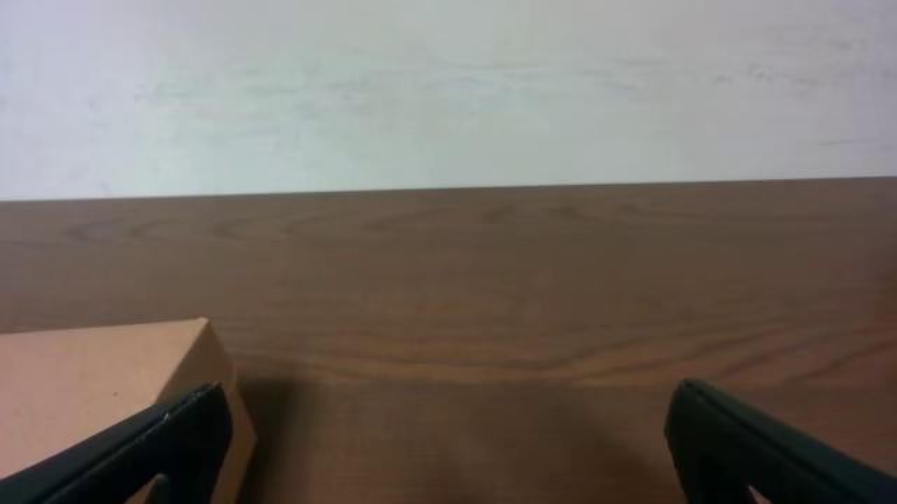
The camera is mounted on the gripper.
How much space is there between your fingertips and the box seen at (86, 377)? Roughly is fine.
about 8 inches
